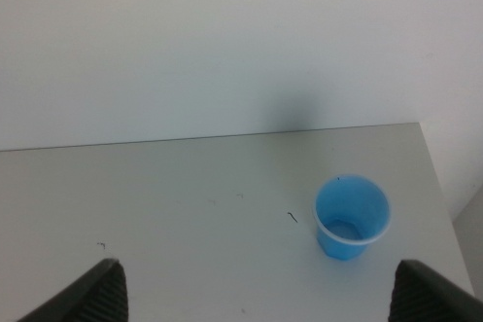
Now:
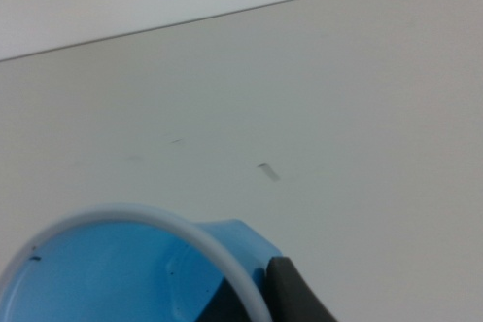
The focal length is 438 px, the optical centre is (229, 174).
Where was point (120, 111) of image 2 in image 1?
[207, 176]
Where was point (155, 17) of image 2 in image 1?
[236, 128]
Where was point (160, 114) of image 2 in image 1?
[231, 181]
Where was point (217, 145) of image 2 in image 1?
[264, 202]
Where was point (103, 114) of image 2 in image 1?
[196, 177]
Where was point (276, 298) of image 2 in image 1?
on the gripper
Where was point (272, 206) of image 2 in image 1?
[294, 240]
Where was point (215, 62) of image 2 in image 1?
[267, 157]
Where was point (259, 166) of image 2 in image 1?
[288, 213]
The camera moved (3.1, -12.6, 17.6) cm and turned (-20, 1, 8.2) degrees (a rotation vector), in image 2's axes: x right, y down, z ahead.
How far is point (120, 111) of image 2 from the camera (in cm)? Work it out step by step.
In image 1: (207, 176)
Lens distortion: small
With the camera's turn undone = (207, 176) rotated by (20, -1, -8.2) degrees = (187, 21)
Parallax in y = 21 - 111 = -90 px
Pixels from centre = 21 - 174 = -153 px
Depth = (focal length * move down - pixels from centre * move ahead) / parallax = (438 * (-12.6) - (-153) * 17.6) / (-90) = (-5518.8 - (-2692.8)) / (-90) = -2826 / (-90) = 31.4 cm
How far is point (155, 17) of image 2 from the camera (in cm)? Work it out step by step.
In image 1: (236, 128)
Lens distortion: small
With the camera's turn undone = (236, 128) rotated by (20, -1, -8.2) degrees = (209, -39)
Parallax in y = -39 - 17 = -56 px
Pixels from centre = -39 - 174 = -213 px
Depth = (focal length * move down - pixels from centre * move ahead) / parallax = (438 * (-12.6) - (-213) * 17.6) / (-56) = (-5518.8 - (-3748.8)) / (-56) = -1770 / (-56) = 31.6 cm
